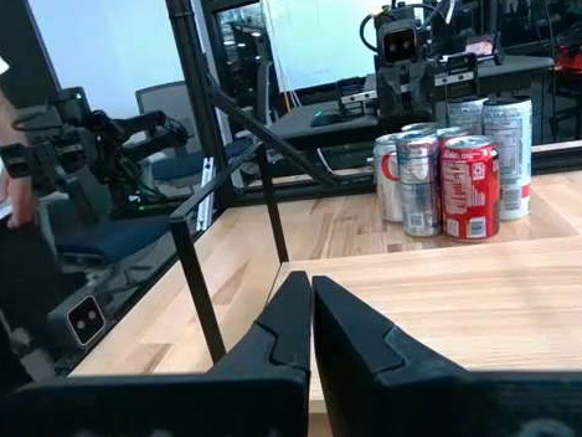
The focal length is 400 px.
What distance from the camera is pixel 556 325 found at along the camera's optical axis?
0.942 ft

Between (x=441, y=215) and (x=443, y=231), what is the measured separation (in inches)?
0.97

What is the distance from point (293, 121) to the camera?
1348 millimetres

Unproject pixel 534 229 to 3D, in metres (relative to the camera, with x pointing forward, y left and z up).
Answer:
(0.513, -0.307, -0.013)

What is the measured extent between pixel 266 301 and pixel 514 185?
35.0 centimetres

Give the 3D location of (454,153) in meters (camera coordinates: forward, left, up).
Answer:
(0.475, -0.192, 0.076)

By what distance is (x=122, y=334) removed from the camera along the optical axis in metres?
0.455

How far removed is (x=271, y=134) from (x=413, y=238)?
0.348 m

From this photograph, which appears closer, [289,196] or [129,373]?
[129,373]

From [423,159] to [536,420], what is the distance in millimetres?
499

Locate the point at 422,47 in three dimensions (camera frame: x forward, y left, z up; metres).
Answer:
(0.551, -0.179, 0.232)

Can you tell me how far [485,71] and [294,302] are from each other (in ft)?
3.804

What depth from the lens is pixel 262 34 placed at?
332.6 centimetres

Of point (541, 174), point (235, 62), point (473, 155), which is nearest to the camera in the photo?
point (473, 155)

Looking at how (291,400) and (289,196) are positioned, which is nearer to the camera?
(291,400)

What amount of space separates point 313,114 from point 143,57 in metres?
2.593

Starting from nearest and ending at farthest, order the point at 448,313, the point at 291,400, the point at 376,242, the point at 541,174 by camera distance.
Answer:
the point at 291,400 < the point at 448,313 < the point at 376,242 < the point at 541,174

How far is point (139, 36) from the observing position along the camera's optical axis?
332.6 cm

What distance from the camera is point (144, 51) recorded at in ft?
11.051

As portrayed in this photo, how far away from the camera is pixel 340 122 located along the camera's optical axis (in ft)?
3.751

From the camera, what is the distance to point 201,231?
0.723 metres

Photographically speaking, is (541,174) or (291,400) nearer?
(291,400)

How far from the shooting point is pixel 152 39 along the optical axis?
11.076 feet
